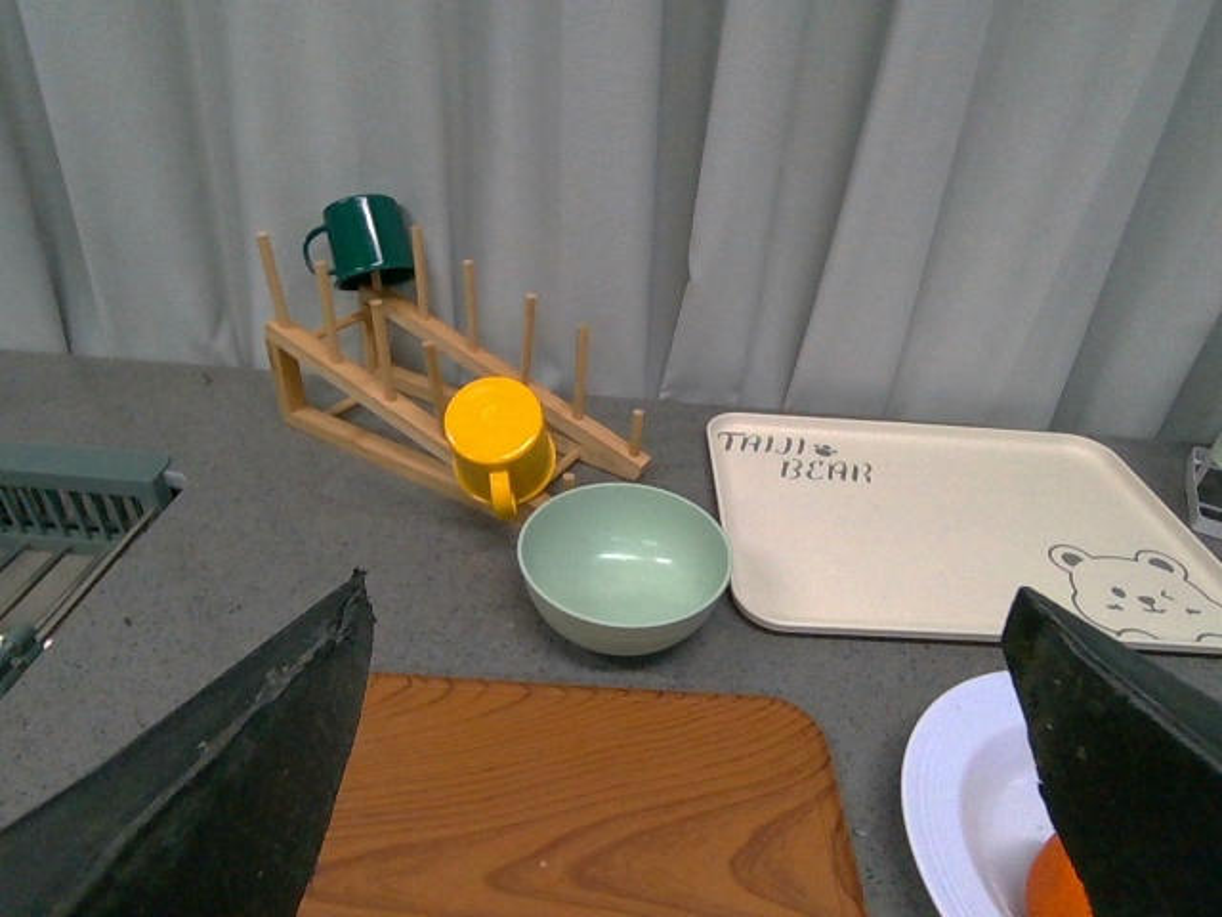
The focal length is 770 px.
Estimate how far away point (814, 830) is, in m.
0.381
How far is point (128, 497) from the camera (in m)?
0.597
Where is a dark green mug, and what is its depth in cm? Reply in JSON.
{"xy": [363, 239], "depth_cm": 65.6}
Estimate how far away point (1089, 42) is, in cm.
57.2
